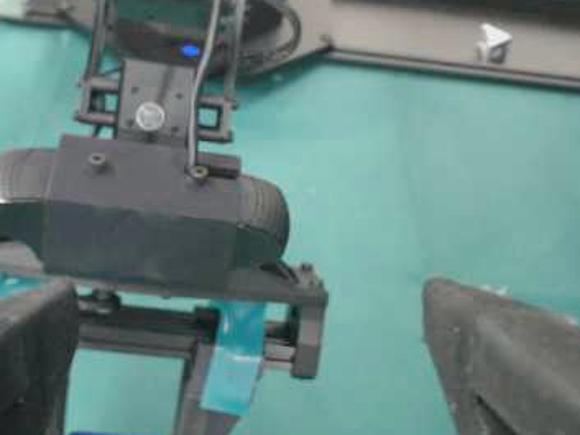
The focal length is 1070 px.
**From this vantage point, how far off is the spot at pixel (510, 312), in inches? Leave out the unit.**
5.1

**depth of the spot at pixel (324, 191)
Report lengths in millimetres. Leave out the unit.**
640

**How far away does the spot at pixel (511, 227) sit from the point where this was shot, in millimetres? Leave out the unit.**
644

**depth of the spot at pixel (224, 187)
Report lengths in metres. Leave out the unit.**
0.306

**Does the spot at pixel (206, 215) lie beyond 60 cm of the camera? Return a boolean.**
False

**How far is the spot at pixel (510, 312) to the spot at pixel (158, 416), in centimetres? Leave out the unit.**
36.8

